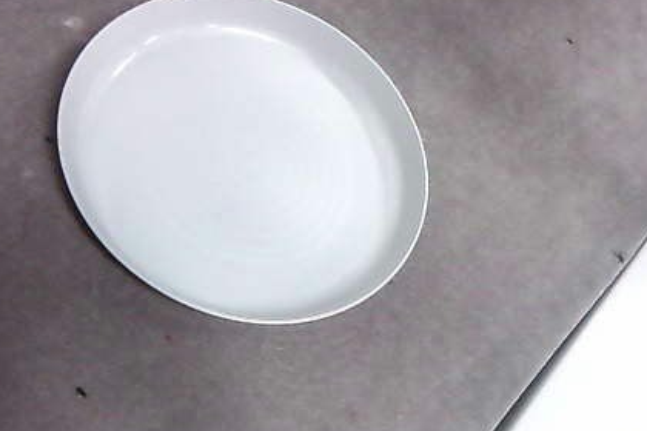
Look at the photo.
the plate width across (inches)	7.3
